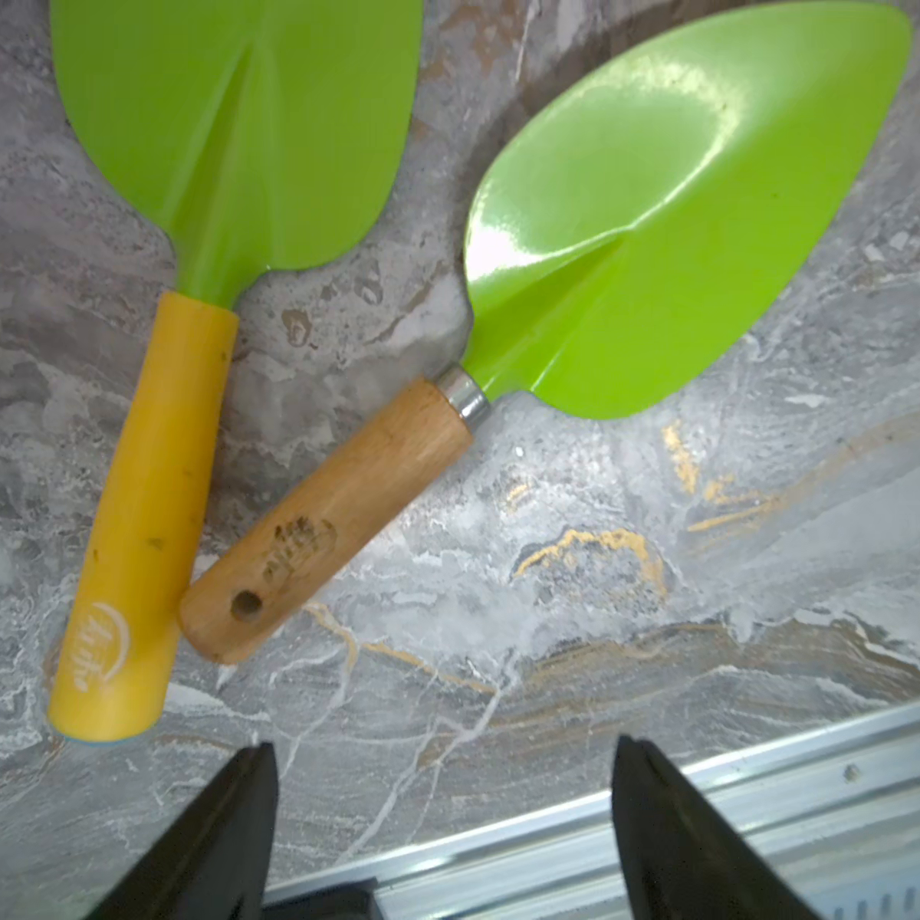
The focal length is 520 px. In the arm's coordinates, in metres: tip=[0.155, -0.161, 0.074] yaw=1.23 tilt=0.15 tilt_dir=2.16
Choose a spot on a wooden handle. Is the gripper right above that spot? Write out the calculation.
Wooden handle: at (337, 509)
Where the gripper would land: (424, 571)
Offset right in the picture ≈ -0.021 m
Offset up in the picture ≈ 0.032 m
Picture right, in the arm's axes = (cos(yaw), sin(yaw)) = (cos(1.23), sin(1.23)) = (0.334, 0.942)
Picture up, in the arm's axes = (-sin(yaw), cos(yaw)) = (-0.942, 0.334)
Move = offset right * picture right + offset up * picture up = -0.021 * (0.334, 0.942) + 0.032 * (-0.942, 0.334) = (-0.037, -0.009) m
New position = tip + move = (0.155, -0.161) + (-0.037, -0.009) = (0.118, -0.170) m
Distance to move = sqrt((-0.037)^2 + (-0.009)^2) = 0.038 m
Lined up (within 0.02 m)? 0.038 >= 0.02, so no
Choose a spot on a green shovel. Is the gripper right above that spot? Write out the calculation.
Green shovel: at (654, 205)
Where the gripper would land: (424, 571)
Offset right in the picture ≈ 0.054 m
Offset up in the picture ≈ 0.092 m
Picture right, in the arm's axes = (cos(yaw), sin(yaw)) = (cos(1.23), sin(1.23)) = (0.334, 0.942)
Picture up, in the arm's axes = (-sin(yaw), cos(yaw)) = (-0.942, 0.334)
Move = offset right * picture right + offset up * picture up = 0.054 * (0.334, 0.942) + 0.092 * (-0.942, 0.334) = (-0.069, 0.082) m
New position = tip + move = (0.155, -0.161) + (-0.069, 0.082) = (0.086, -0.079) m
Distance to move = sqrt((-0.069)^2 + 0.082^2) = 0.107 m
Lined up (within 0.02 m)? 0.107 >= 0.02, so no
